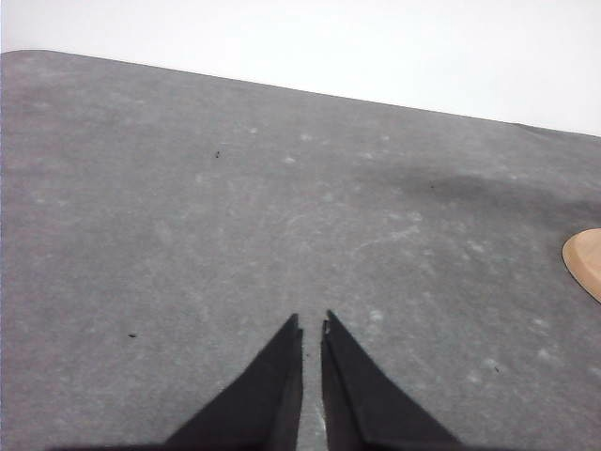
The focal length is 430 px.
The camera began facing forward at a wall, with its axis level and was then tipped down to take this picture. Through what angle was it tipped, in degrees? 33 deg
